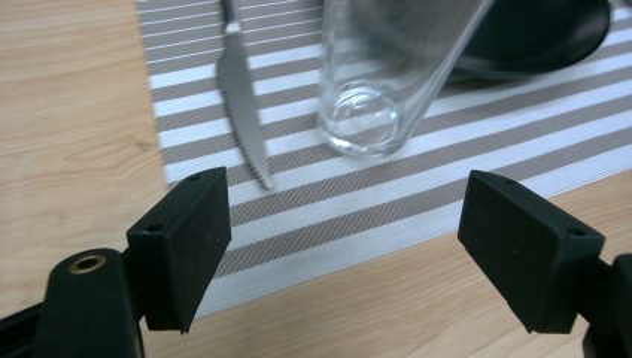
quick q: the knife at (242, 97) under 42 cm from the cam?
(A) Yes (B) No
(A) Yes
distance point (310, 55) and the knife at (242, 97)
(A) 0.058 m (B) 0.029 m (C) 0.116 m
(A) 0.058 m
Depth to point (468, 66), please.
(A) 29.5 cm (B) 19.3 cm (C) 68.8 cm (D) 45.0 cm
(B) 19.3 cm
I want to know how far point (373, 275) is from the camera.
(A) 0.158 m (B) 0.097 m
(A) 0.158 m
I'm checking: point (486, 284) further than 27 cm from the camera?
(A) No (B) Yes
(A) No
